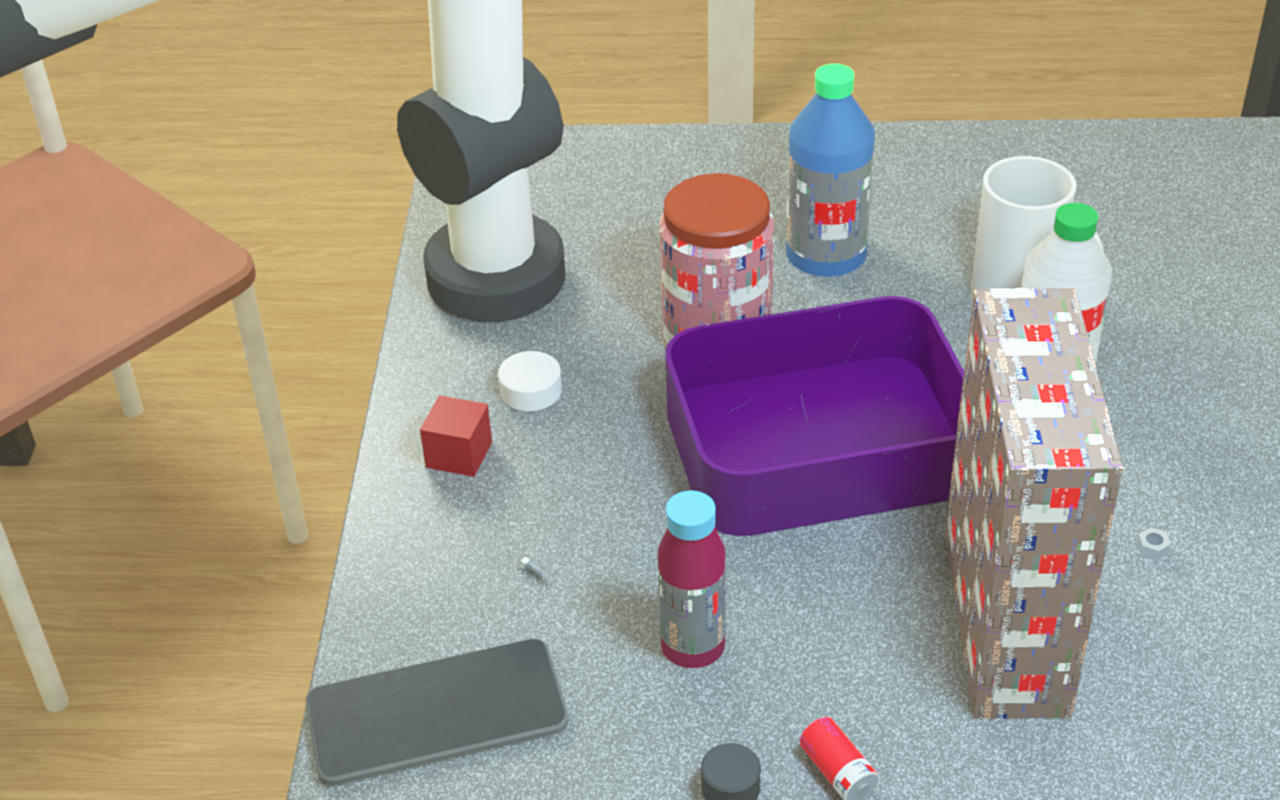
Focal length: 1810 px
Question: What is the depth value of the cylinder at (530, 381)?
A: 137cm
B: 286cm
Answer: A

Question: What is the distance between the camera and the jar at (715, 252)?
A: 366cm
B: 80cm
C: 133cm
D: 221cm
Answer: C

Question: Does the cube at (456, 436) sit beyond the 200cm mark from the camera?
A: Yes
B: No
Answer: B

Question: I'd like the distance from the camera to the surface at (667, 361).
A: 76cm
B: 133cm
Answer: B

